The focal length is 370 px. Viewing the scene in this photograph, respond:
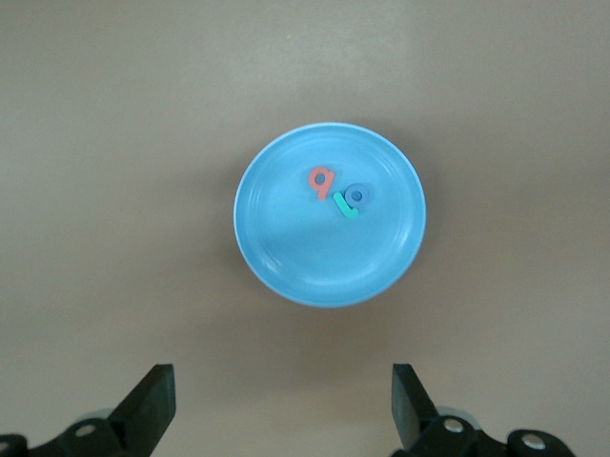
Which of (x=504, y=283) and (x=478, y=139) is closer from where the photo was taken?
(x=478, y=139)

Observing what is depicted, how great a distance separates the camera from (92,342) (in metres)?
0.450

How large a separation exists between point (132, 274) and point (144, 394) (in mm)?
332

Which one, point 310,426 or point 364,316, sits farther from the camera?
point 310,426

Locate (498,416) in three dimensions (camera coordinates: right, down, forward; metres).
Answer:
(0.256, 0.248, 0.494)

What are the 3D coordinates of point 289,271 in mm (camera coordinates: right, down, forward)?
(-21, 43, 410)

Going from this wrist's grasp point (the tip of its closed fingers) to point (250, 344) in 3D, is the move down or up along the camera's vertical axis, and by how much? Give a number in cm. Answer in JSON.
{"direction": "down", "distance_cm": 7.5}

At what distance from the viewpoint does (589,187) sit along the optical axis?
1.303 ft

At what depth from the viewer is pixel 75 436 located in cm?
10.1

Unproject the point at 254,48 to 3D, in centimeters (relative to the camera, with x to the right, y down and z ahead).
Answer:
(-5.1, -17.6, 34.9)

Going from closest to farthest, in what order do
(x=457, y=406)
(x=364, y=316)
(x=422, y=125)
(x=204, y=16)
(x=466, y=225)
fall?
(x=204, y=16), (x=422, y=125), (x=466, y=225), (x=364, y=316), (x=457, y=406)

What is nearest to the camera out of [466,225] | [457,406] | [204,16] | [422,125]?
[204,16]

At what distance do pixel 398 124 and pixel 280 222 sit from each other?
15.8cm

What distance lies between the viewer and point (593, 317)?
0.448 meters

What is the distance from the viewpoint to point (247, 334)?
17.68 inches

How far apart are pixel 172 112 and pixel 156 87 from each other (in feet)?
0.089

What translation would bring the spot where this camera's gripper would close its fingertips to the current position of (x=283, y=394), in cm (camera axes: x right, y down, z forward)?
(-2.1, 14.8, 31.3)

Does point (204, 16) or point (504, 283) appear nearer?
point (204, 16)

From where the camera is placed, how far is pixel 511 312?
17.49 inches

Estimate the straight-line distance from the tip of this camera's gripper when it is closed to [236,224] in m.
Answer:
0.229

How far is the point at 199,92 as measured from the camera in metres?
0.361

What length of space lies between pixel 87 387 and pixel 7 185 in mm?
267

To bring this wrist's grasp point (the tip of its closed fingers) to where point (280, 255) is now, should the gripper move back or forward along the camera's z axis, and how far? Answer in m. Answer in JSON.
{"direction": "forward", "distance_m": 0.241}

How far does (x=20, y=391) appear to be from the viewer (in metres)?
0.472

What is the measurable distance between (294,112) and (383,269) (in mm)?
193

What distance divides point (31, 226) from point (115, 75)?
192mm

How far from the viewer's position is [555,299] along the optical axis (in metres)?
0.439
